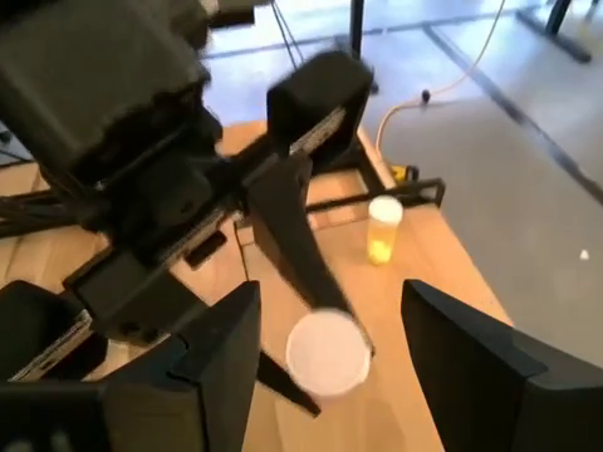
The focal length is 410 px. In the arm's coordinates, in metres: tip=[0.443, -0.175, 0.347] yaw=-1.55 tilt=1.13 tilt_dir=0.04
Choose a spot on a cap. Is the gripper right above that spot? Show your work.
Cap: at (328, 348)
Spot straight below the gripper: (336, 346)
Error right in the picture ≈ -0.003 m
Error up in the picture ≈ -0.001 m
Picture right, in the arm's axes = (cos(yaw), sin(yaw)) = (cos(-1.55), sin(-1.55)) = (0.021, -1.000)
Picture up, in the arm's axes = (-sin(yaw), cos(yaw)) = (1.000, 0.021)
Move = error right * picture right + error up * picture up = -0.003 * (0.021, -1.000) + (-0.001) * (1.000, 0.021) = (-0.001, 0.003) m
Target = tip + move = (0.443, -0.175) + (-0.001, 0.003) = (0.442, -0.172) m
Length of the move = sqrt((-0.001)^2 + 0.003^2) = 0.003 m
Lined up (within 0.02 m)? 0.003 < 0.02, so yes
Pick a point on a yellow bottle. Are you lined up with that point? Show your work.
Yellow bottle: at (382, 229)
Spot straight below the gripper: (336, 346)
Error right in the picture ≈ 0.051 m
Error up in the picture ≈ 0.168 m
Picture right, in the arm's axes = (cos(yaw), sin(yaw)) = (cos(-1.55), sin(-1.55)) = (0.021, -1.000)
Picture up, in the arm's axes = (-sin(yaw), cos(yaw)) = (1.000, 0.021)
Move = error right * picture right + error up * picture up = 0.051 * (0.021, -1.000) + 0.168 * (1.000, 0.021) = (0.169, -0.047) m
Target = tip + move = (0.443, -0.175) + (0.169, -0.047) = (0.612, -0.222) m
Length of the move = sqrt(0.169^2 + (-0.047)^2) = 0.175 m
Lined up (within 0.02 m)? 0.175 >= 0.02, so no
